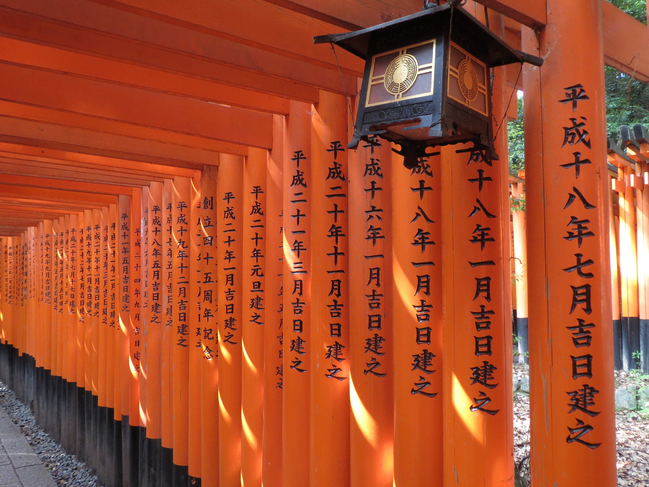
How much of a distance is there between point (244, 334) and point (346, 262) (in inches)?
63.9

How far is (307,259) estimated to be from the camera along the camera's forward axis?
404 cm

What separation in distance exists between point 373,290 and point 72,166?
13.8ft

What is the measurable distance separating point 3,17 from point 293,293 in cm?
258

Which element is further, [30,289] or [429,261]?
[30,289]

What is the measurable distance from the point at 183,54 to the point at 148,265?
412cm

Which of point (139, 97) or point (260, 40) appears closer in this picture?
point (260, 40)

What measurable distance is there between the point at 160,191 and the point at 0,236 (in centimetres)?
1130

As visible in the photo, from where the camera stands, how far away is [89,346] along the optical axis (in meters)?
8.95

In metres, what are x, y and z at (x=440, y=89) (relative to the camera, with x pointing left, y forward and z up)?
(-0.46, 2.05, 0.61)

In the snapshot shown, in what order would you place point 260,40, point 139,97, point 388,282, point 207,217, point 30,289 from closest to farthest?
point 260,40, point 388,282, point 139,97, point 207,217, point 30,289

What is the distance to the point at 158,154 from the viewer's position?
17.2 feet

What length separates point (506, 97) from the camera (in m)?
3.17

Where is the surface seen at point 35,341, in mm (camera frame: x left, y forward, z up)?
(7142, 12672, -2414)

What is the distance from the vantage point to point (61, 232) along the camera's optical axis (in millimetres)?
10484

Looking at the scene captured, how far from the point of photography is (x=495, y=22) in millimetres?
3023

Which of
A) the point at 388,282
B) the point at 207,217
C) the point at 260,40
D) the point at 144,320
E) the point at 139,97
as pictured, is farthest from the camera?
the point at 144,320

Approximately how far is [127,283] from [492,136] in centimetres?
629

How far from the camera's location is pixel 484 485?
2.79 metres

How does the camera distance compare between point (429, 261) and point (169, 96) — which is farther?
point (169, 96)

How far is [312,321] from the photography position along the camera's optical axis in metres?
3.75

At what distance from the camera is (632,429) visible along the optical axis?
24.6ft

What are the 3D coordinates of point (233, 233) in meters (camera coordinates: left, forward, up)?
(0.92, 5.19, 0.10)
